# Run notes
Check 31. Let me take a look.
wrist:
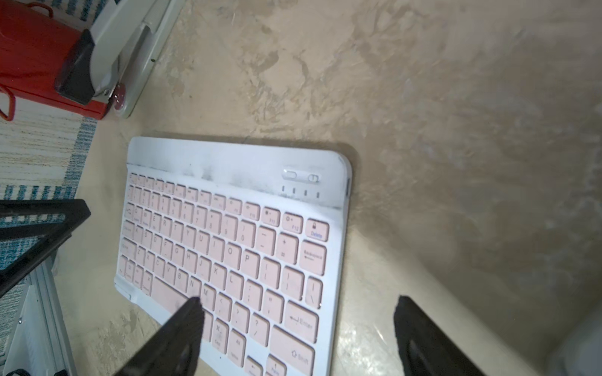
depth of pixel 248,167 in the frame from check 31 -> 6.8 inches
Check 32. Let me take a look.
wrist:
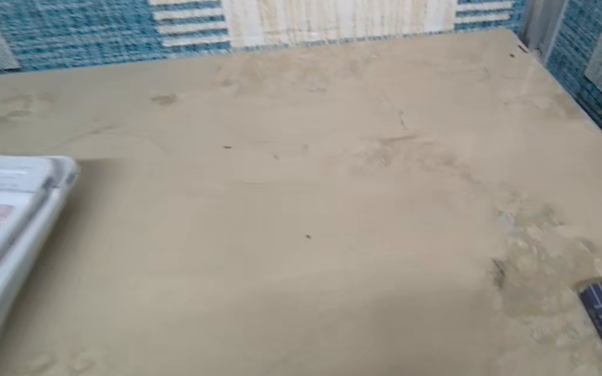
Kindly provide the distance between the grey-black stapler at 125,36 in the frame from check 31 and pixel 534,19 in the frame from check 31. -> 11.7 inches
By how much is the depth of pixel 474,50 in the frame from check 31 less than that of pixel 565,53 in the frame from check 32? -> 11.1 inches
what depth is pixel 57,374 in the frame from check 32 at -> 9.3 inches
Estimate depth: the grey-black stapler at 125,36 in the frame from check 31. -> 8.9 inches
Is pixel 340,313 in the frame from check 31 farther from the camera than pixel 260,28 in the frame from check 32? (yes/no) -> No
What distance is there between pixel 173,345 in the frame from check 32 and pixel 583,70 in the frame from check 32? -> 17.0 inches
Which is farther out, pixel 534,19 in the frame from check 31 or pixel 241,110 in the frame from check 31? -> Pixel 241,110 in the frame from check 31
